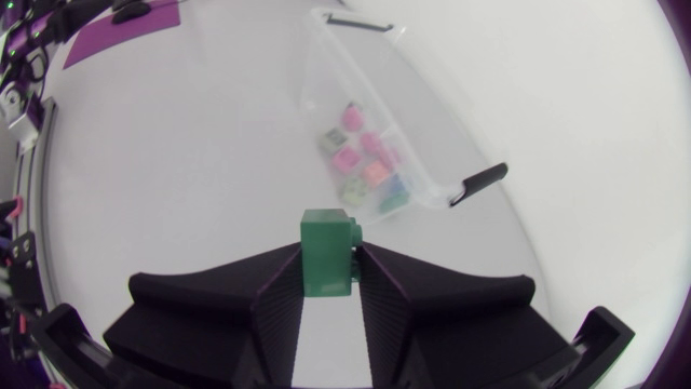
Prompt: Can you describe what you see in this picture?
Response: A black gripper holds a green brick above a white surface, near a clear plastic container with black handles and small colourful pieces inside.

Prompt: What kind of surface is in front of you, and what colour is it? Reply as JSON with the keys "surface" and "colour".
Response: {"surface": "table", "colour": "white"}

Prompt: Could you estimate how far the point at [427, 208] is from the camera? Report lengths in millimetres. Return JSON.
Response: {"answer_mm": 401}

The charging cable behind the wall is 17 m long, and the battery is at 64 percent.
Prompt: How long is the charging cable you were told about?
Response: The charging cable is 17 m long.

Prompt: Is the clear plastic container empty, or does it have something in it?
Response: The container has several small colourful pieces in it.

